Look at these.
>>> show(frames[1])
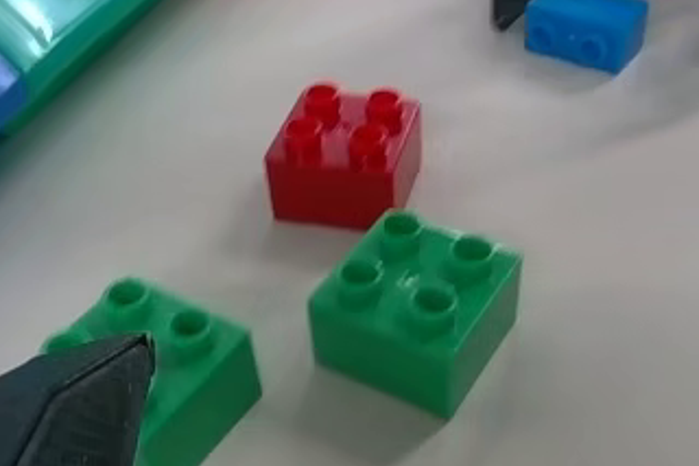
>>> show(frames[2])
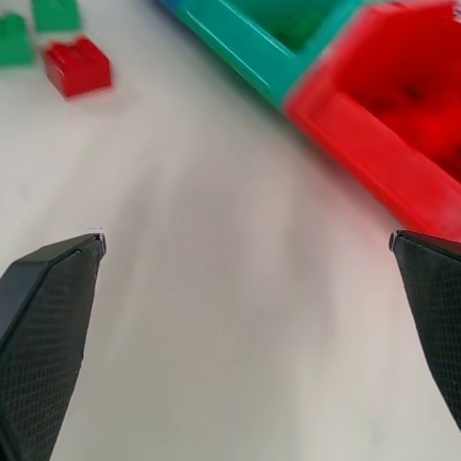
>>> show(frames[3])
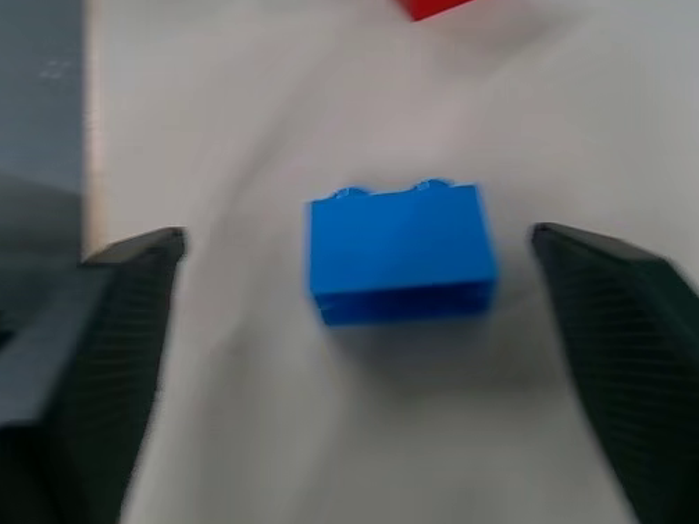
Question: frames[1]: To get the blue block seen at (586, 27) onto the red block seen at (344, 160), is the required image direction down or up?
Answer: Down.

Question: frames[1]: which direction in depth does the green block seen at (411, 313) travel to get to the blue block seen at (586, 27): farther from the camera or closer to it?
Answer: Farther.

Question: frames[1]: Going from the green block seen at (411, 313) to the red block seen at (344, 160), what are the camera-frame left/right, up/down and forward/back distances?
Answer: Left: 1.5 cm; up: 3.7 cm; forward: 4.6 cm.

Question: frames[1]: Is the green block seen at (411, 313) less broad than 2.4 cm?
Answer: No.

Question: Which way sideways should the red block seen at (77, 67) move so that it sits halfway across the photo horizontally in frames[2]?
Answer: Right.

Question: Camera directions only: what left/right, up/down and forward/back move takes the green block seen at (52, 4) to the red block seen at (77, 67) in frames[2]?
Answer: Right: 3.4 cm; down: 6.0 cm; back: 4.5 cm.

